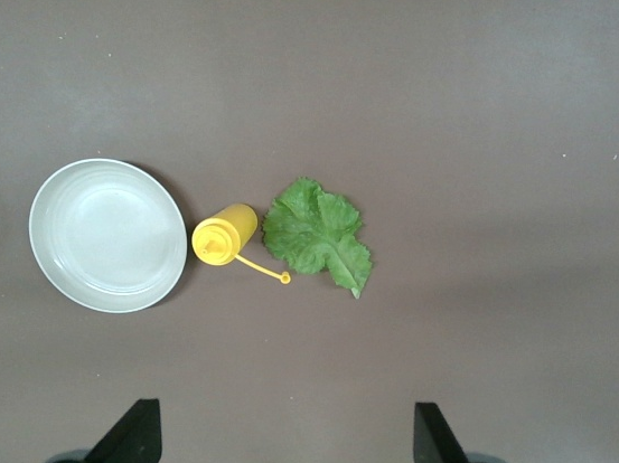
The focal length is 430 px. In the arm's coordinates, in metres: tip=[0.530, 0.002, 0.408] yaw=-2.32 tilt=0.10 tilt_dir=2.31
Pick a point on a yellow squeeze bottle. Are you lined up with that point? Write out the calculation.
Yellow squeeze bottle: at (221, 236)
Spot straight below the gripper: (310, 234)
Offset right in the picture: about -0.082 m
Offset up in the picture: about 0.022 m
Picture right, in the arm's axes = (cos(yaw), sin(yaw)) = (cos(-2.32), sin(-2.32)) = (-0.681, -0.732)
Picture up, in the arm's axes = (-sin(yaw), cos(yaw)) = (0.732, -0.681)
Move = offset right * picture right + offset up * picture up = -0.082 * (-0.681, -0.732) + 0.022 * (0.732, -0.681) = (0.072, 0.045) m
New position = tip + move = (0.530, 0.002) + (0.072, 0.045) = (0.602, 0.047) m
Length of the move = sqrt(0.072^2 + 0.045^2) = 0.085 m
Lined up (within 0.02 m)? 0.085 >= 0.02, so no
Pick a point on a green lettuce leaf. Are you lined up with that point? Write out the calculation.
Green lettuce leaf: at (310, 224)
Spot straight below the gripper: (310, 234)
Offset right in the picture: about 0.000 m
Offset up in the picture: about 0.013 m
Picture right, in the arm's axes = (cos(yaw), sin(yaw)) = (cos(-2.32), sin(-2.32)) = (-0.681, -0.732)
Picture up, in the arm's axes = (-sin(yaw), cos(yaw)) = (0.732, -0.681)
Move = offset right * picture right + offset up * picture up = 0.000 * (-0.681, -0.732) + 0.013 * (0.732, -0.681) = (0.010, -0.009) m
New position = tip + move = (0.530, 0.002) + (0.010, -0.009) = (0.540, -0.007) m
Length of the move = sqrt(0.010^2 + (-0.009)^2) = 0.013 m
Lined up (within 0.02 m)? 0.013 < 0.02, so yes
